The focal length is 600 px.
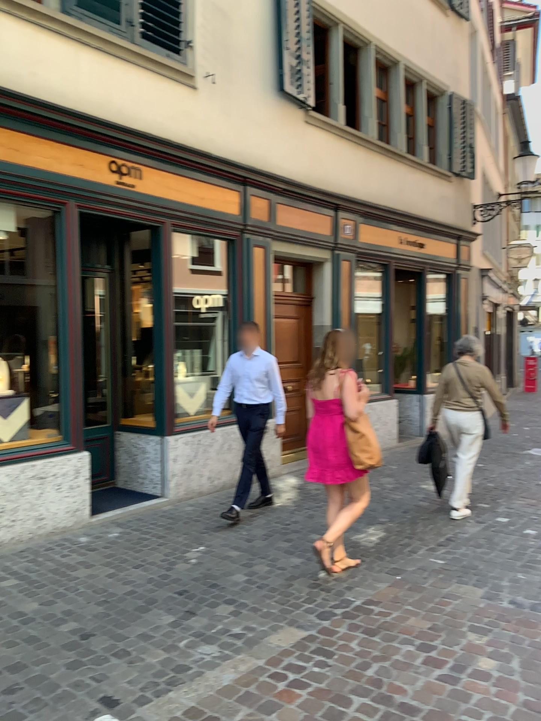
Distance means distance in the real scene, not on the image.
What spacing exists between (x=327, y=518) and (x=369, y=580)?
51cm

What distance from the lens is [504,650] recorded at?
10.0 ft

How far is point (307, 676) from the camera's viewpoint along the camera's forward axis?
2.85 metres

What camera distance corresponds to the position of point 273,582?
13.0 feet

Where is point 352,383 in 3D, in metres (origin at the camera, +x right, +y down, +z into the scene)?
(0.54, 0.17, 4.05)

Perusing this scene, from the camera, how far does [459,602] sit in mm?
3625

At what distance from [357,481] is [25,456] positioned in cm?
271

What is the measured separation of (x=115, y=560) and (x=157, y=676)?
1565 mm

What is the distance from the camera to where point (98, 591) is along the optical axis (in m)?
3.82

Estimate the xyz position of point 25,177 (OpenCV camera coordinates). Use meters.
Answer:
(-1.91, -1.40, 4.67)

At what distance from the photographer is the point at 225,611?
11.7 feet

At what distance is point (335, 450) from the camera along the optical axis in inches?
158

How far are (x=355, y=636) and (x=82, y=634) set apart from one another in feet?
4.86

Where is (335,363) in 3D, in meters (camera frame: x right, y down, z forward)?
(0.44, 0.03, 4.13)

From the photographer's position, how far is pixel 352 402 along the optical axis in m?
4.04

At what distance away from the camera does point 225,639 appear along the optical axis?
3.23 metres
